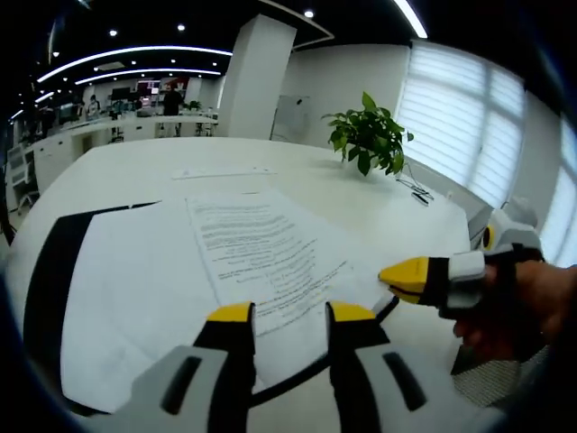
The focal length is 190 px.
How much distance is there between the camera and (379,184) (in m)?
0.77

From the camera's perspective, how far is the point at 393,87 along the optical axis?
5.980 feet

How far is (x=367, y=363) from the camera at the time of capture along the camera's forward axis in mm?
47

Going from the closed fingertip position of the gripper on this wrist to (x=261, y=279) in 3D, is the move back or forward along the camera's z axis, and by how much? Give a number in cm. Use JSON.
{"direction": "forward", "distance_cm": 7.1}

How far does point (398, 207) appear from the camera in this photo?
0.55m

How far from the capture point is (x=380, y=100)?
201.9cm

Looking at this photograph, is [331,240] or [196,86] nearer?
[331,240]

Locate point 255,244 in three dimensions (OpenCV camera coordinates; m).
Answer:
(-0.044, 0.035, 0.233)

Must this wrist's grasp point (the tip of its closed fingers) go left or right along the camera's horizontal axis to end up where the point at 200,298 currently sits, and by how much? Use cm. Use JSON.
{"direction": "left", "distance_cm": 8.6}

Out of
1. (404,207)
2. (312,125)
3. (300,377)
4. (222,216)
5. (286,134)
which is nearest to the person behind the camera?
(300,377)

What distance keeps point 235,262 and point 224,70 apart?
725.5 centimetres

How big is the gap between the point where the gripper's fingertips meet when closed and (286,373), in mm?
60

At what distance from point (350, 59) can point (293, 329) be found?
11.378 ft

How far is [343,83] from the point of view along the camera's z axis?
7.836 ft

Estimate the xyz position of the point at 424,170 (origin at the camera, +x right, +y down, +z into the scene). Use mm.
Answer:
(1570, -545, 1784)

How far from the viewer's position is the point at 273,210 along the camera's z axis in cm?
31.8

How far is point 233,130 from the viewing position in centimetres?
244.8

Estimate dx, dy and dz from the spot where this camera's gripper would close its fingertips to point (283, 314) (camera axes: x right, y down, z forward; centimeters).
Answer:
(-1.0, 3.0, 4.0)

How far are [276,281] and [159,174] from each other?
390 mm

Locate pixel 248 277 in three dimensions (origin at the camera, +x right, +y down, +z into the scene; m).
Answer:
(-0.043, 0.062, 0.184)

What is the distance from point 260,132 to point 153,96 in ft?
10.42

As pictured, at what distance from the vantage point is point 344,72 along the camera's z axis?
2314mm

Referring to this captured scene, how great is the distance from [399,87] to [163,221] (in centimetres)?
279.2

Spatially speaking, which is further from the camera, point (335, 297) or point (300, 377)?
point (335, 297)

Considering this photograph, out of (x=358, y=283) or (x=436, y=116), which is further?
(x=436, y=116)

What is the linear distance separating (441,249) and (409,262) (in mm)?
364

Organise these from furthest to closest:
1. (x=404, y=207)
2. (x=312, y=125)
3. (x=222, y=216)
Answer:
(x=312, y=125), (x=404, y=207), (x=222, y=216)
